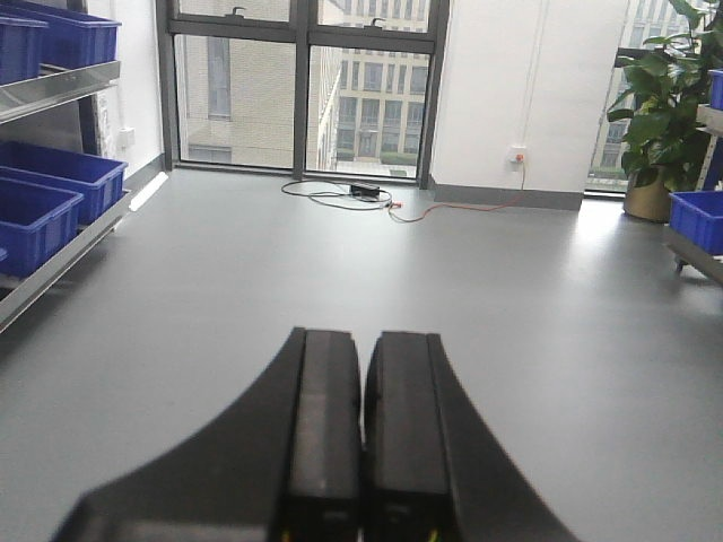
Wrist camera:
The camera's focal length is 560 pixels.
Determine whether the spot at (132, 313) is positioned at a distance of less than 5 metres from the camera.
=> yes
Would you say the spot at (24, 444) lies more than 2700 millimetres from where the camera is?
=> no
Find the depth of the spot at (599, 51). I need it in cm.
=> 319.6 centimetres
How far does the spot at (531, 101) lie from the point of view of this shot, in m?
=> 3.294 metres
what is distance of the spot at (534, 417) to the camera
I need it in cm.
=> 160.9 centimetres
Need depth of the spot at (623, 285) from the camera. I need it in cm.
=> 252.1 centimetres
